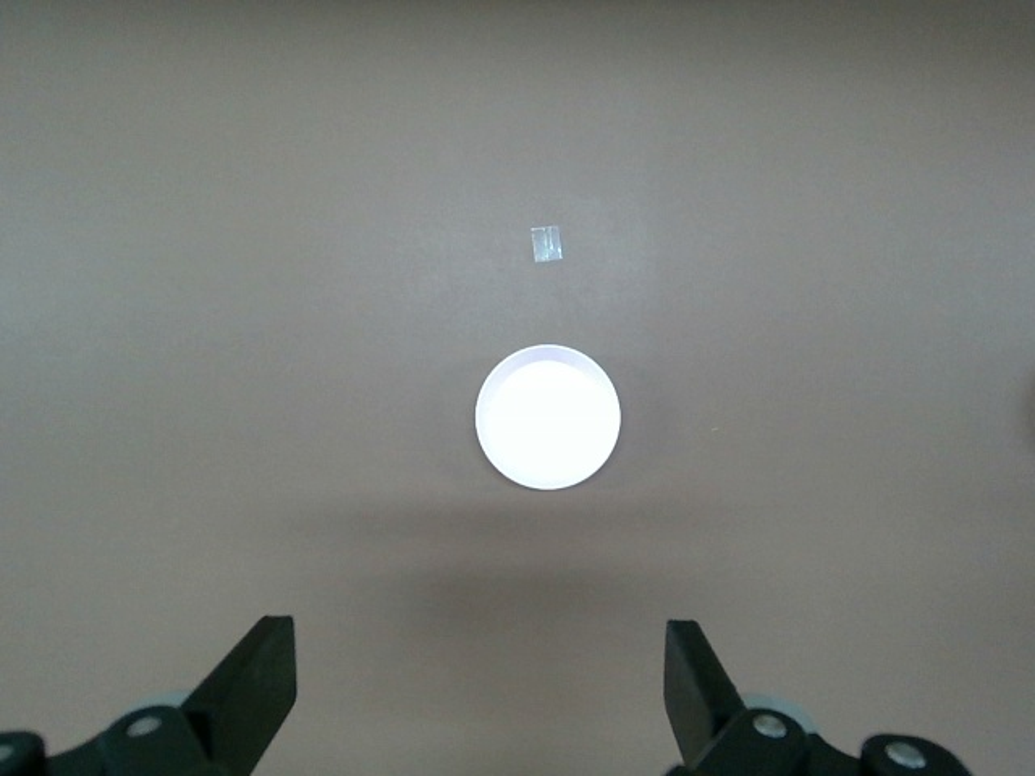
Could a parallel gripper set to 0.3 m close around the white bowl? Reply YES or NO.
Answer: YES
Report the depth value at the white bowl.
Answer: 0.556 m
